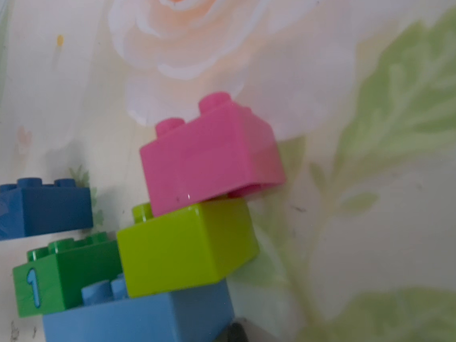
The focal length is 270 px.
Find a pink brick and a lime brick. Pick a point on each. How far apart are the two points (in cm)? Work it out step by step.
Pink brick: at (215, 156), depth ~ 6.9 cm
Lime brick: at (183, 249), depth ~ 7.2 cm
Gap in the image plane ~ 2.5 cm
Depth gap = 7.2 - 6.9 = 0.3 cm
Distance = sqrt(gap in the image plane**2 + depth gap**2) = sqrt(2.5**2 + 0.3**2) = 2.5 cm
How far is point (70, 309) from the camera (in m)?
0.096
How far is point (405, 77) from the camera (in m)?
0.074
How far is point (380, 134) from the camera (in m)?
0.077
